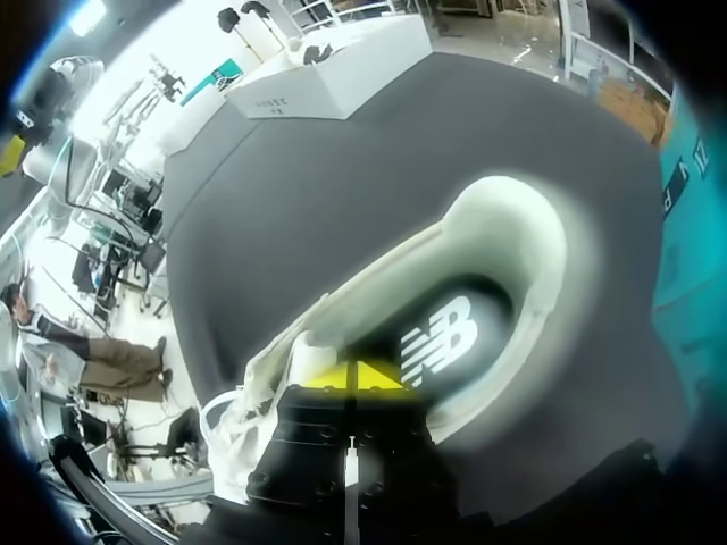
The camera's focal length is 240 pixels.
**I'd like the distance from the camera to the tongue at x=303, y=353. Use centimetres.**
Roughly 10.0 cm from the viewpoint.

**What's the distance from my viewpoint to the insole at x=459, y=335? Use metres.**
0.118 m, roughly.

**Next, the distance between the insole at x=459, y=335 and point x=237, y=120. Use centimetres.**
Straight line: 72.2 cm.

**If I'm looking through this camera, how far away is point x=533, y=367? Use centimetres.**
It's 12.2 cm away.

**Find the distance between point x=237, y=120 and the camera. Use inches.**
Roughly 20.2 in from the viewpoint.

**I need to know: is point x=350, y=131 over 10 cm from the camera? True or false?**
true

